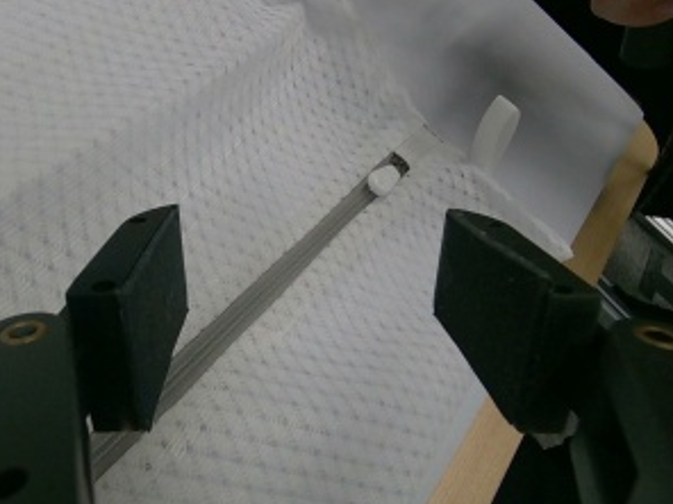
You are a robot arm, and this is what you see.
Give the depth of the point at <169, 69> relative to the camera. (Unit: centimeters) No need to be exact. 19 centimeters
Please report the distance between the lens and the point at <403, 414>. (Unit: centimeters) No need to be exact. 18 centimeters
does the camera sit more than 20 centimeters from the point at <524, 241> no
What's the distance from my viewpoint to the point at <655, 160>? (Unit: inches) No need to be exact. 14 inches
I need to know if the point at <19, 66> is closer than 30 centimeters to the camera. yes
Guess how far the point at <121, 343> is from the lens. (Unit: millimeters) 73 millimeters
